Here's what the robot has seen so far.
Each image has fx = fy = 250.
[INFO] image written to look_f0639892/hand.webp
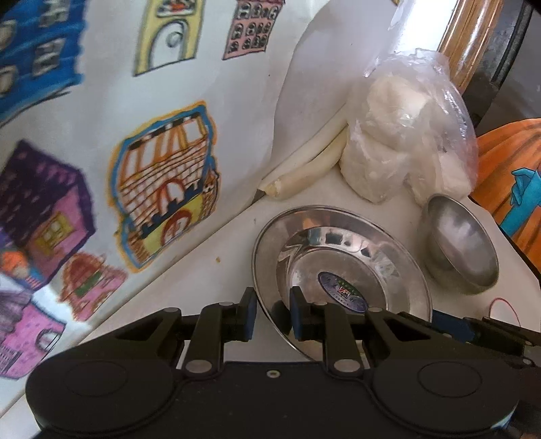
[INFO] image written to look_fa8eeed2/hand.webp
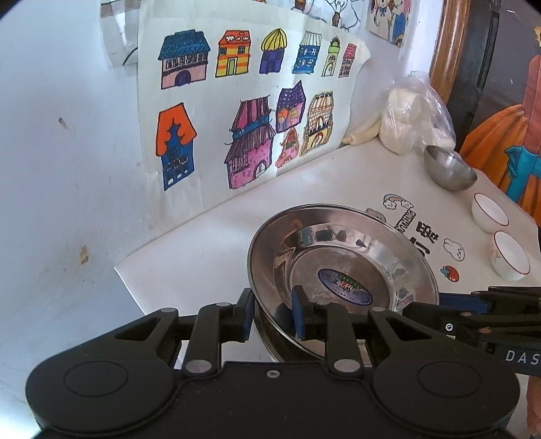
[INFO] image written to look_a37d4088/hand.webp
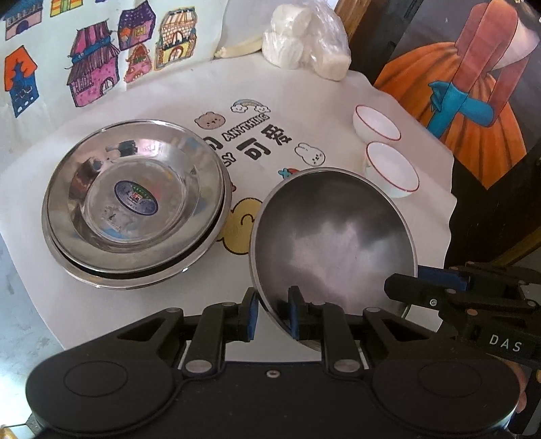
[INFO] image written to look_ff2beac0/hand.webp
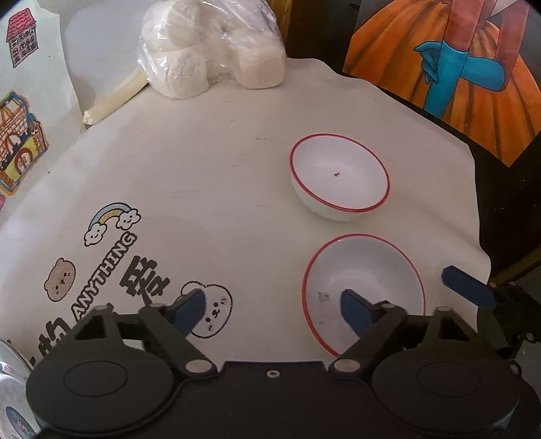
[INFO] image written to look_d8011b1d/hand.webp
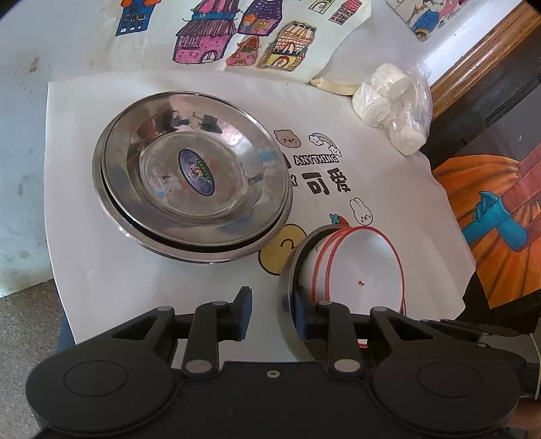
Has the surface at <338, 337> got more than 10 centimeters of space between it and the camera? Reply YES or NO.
NO
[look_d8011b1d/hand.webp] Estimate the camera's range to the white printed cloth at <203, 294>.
The depth at the white printed cloth at <203, 294> is 17.2 centimeters.
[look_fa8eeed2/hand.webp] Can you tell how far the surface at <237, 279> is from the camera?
The surface at <237, 279> sits 22.6 centimeters from the camera.
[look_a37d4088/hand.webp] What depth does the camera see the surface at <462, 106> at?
Seen from the camera, the surface at <462, 106> lies at a depth of 58.9 centimeters.
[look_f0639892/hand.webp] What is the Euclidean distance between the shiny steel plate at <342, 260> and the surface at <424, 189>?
The distance separating the shiny steel plate at <342, 260> and the surface at <424, 189> is roughly 17.2 centimeters.
